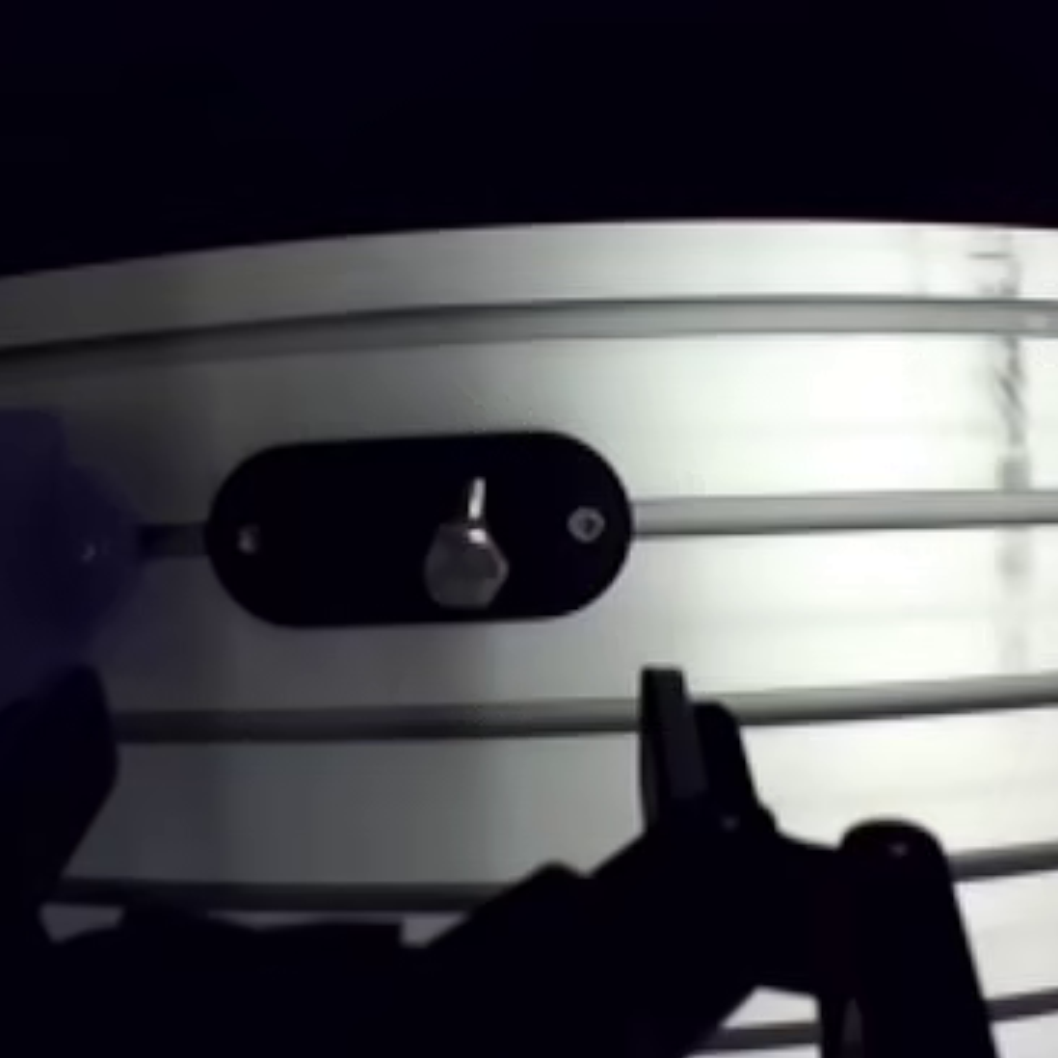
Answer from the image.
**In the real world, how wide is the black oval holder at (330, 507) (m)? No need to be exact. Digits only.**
0.04

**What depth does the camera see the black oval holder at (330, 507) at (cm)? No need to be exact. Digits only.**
26

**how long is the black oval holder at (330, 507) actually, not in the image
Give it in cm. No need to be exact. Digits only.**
11

